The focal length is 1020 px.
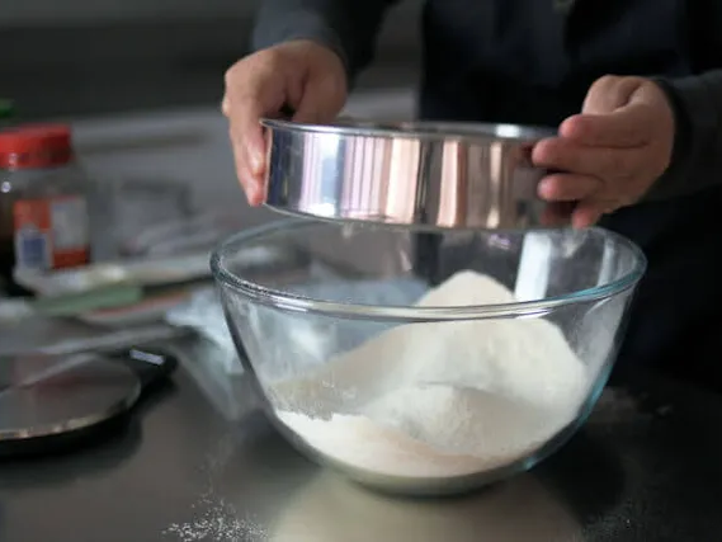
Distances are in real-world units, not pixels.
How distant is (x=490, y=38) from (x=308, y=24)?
219mm

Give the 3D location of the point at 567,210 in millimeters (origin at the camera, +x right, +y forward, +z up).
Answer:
(107, 529, 32)

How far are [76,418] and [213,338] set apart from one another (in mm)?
181

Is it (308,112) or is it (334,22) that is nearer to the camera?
(308,112)

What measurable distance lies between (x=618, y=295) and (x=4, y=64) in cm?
128

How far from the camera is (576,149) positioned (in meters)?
0.52

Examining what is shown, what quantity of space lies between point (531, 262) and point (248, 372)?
0.23 meters

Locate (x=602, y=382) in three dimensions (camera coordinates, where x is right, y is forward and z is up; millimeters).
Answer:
(135, 571, -62)

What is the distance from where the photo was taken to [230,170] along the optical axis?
1.73m

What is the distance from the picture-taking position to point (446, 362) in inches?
23.7

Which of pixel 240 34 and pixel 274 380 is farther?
pixel 240 34

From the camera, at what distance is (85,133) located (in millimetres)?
1530

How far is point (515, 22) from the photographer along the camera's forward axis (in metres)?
0.91

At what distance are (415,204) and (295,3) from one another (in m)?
0.37

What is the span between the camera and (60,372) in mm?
656

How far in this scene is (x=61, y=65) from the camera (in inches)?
63.8

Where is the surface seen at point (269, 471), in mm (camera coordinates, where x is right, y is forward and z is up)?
(-52, 577, -113)

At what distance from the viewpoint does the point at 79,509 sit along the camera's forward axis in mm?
524

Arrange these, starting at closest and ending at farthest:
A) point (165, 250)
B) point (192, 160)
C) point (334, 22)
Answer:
point (334, 22) → point (165, 250) → point (192, 160)

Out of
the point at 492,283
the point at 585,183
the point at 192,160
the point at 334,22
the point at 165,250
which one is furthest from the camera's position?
the point at 192,160

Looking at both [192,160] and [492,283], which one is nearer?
[492,283]

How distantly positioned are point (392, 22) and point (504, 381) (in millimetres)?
1404

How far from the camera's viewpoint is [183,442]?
61 cm
